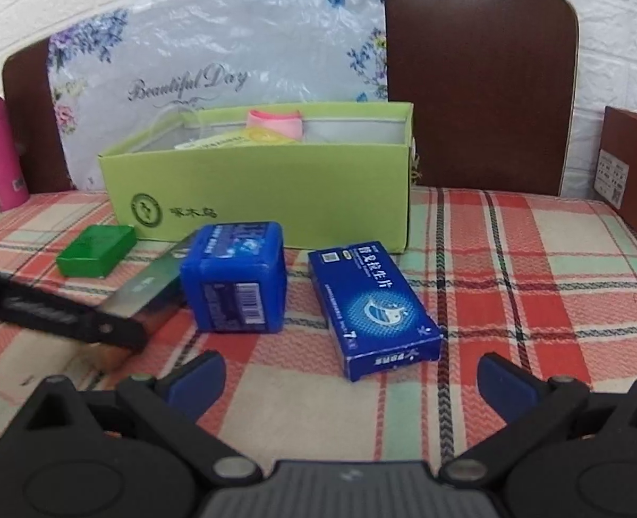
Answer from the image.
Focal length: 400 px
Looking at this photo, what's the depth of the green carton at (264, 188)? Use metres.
~0.293 m
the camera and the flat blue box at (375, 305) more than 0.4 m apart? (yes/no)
no
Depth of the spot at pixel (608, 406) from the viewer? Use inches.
~2.6 in
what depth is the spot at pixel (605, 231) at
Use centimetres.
~30.1 cm
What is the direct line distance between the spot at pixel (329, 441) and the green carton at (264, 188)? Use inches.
~7.4 in
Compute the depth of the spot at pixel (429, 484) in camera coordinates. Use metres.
~0.052 m
